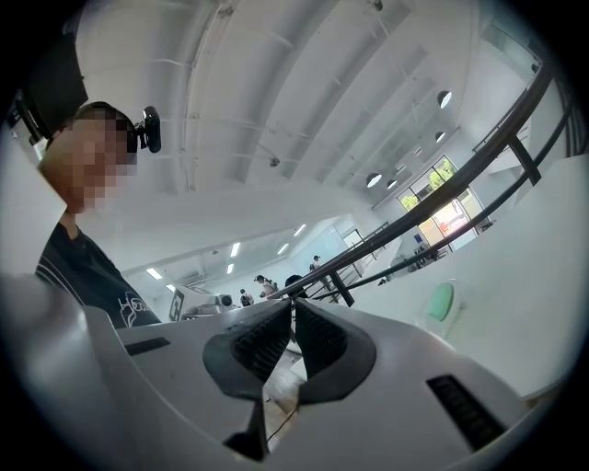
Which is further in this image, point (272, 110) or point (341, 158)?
point (341, 158)

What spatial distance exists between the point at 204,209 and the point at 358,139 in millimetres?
5145

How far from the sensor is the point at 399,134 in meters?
4.41

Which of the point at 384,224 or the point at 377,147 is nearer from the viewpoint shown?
the point at 377,147

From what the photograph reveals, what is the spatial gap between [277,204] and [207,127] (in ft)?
8.25

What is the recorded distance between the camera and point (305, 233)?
23.875 feet

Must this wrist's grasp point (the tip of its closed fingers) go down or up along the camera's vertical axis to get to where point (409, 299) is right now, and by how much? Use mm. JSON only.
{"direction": "down", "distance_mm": 225}

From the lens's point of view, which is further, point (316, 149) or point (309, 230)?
point (309, 230)

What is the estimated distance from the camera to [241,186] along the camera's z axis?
11.222 ft

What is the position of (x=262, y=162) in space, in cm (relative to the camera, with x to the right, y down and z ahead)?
(-81.9, -186.2, 336.4)

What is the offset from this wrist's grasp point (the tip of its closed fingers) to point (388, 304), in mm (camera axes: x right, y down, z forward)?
(447, 276, 425)

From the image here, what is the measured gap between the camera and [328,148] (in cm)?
409.2

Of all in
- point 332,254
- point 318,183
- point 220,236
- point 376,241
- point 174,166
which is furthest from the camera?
point 332,254

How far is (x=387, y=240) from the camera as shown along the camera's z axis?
758mm

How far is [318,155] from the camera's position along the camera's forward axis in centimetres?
419.9

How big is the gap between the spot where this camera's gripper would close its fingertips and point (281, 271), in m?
7.82

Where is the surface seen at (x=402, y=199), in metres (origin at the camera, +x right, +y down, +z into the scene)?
(6.283, -1.983, 6.732)

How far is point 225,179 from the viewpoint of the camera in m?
3.15

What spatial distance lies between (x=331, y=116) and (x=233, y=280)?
8.19m

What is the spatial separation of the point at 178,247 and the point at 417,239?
988.0cm

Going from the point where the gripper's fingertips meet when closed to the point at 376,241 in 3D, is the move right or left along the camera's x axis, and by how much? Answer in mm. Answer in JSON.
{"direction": "right", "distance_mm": 537}

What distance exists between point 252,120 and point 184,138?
1.34 metres

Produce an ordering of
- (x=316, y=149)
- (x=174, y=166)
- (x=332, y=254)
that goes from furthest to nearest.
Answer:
(x=332, y=254), (x=316, y=149), (x=174, y=166)

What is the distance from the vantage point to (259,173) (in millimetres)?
3657

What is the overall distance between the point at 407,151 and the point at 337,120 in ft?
16.04

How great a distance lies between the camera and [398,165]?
5133mm

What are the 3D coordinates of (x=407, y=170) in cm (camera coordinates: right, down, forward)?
(583.3, -323.9, 563.5)
